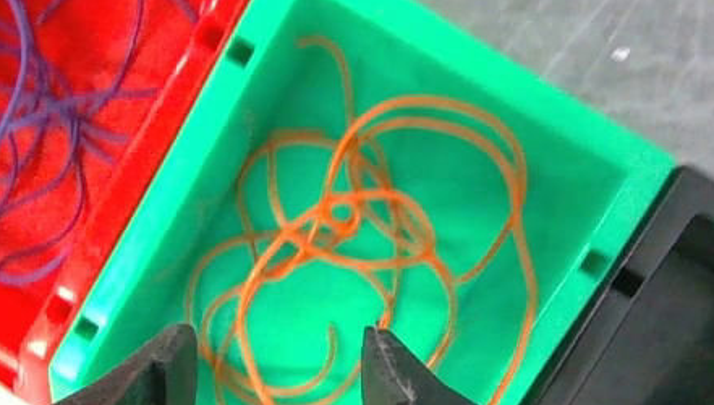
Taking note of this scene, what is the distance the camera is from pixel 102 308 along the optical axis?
0.192 m

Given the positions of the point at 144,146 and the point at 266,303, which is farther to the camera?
the point at 266,303

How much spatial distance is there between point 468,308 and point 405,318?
2.4 cm

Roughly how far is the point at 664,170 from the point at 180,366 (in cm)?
13.8

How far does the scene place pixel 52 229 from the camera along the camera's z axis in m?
0.269

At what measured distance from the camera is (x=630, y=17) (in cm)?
27.0

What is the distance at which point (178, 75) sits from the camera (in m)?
0.192

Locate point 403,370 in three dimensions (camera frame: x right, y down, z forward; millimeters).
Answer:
(7, 26, 110)

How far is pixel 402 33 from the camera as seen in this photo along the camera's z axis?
191mm

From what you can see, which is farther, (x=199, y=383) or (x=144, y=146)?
(x=199, y=383)

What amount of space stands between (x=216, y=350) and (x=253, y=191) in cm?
6.4

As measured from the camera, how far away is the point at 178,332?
0.440ft

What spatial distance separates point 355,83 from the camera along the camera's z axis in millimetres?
266

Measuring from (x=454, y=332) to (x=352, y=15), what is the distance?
0.130 metres

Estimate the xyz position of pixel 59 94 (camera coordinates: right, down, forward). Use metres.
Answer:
(-0.114, -0.041, 0.263)

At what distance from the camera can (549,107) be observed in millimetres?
193

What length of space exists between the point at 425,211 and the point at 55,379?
0.143 meters

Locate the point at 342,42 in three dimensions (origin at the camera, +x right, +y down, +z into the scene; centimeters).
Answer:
(-0.5, -5.2, 23.4)

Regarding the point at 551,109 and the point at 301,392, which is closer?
the point at 551,109

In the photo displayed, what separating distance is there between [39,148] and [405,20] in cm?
15.8

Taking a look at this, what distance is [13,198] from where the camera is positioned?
26.7cm
